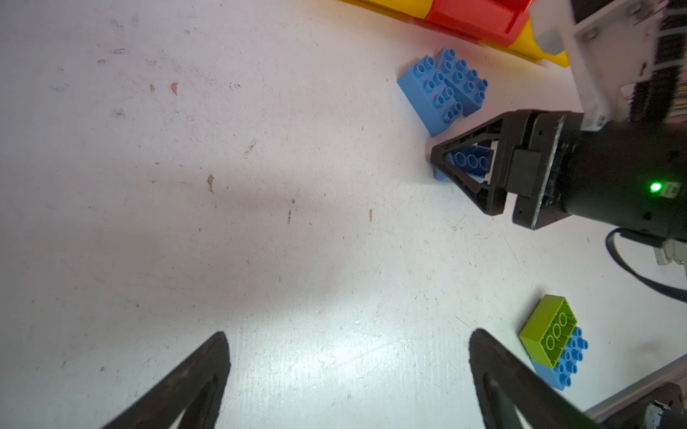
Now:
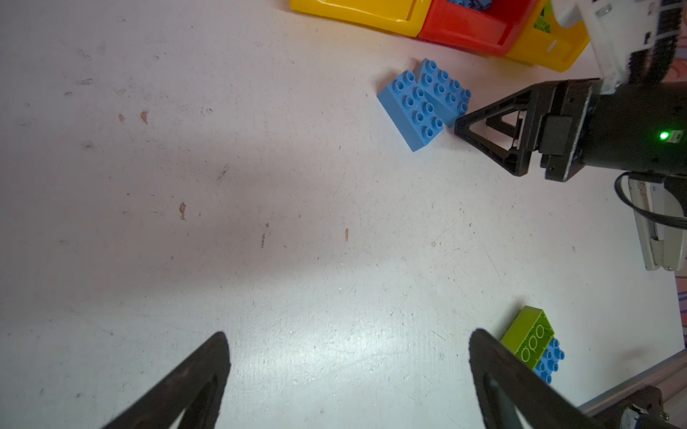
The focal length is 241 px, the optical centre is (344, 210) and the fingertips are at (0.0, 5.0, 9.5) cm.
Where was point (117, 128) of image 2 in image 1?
[147, 97]
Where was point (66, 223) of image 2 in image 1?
[95, 189]
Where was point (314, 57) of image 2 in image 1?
[337, 40]
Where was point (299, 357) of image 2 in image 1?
[325, 338]
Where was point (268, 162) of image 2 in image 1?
[294, 139]
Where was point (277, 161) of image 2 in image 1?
[303, 138]
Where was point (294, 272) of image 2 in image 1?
[320, 251]
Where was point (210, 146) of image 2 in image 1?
[238, 120]
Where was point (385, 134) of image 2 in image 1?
[406, 118]
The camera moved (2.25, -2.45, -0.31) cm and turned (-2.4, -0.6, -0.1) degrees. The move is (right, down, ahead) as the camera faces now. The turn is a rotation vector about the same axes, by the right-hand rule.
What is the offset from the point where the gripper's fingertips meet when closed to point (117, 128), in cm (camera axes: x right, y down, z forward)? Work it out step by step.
Match in image 1: (147, 97)
Lens distortion: small
Without the rotation = (147, 97) rotated by (2.4, 0.6, 0.1) degrees = (147, 85)
Shift in y = 85 - 128 = -43 px
Pixels from centre = 85 - 210 = -125 px
Depth = (focal length * move down - pixels from centre * move ahead) / shift = (241 * (-2.45) - (-125) * (-0.31)) / (-43) = (-590.45 - 38.75) / (-43) = -629.2 / (-43) = 14.6 cm
Right of the camera ≈ -13.9 cm
Down from the camera ≈ -4.7 cm
From the fingertips = (right, down, depth) - fingertips = (-13.9, -4.7, 14.6) - (0.0, 5.0, 9.5) = (-13.9, -9.7, 5.1) cm
Between the fingers? no
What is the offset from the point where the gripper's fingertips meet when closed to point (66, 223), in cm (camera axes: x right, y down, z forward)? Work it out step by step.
Match in image 1: (95, 189)
Lens distortion: small
Without the rotation = (95, 189) rotated by (2.4, 0.6, 0.1) degrees = (99, 179)
Shift in y = 179 - 223 = -44 px
Pixels from centre = 179 - 210 = -31 px
Depth = (focal length * move down - pixels from centre * move ahead) / shift = (241 * (-2.45) - (-31) * (-0.31)) / (-44) = (-590.45 - 9.61) / (-44) = -600.06 / (-44) = 13.6 cm
Right of the camera = (x - centre x) * depth / focal length = (66 - 344) * 13.6 / 241 = -15.7 cm
Down from the camera = (y - centre y) * depth / focal length = (223 - 210) * 13.6 / 241 = 0.7 cm
From the fingertips = (right, down, depth) - fingertips = (-15.7, 0.7, 13.6) - (0.0, 5.0, 9.5) = (-15.7, -4.3, 4.1) cm
Between the fingers? no
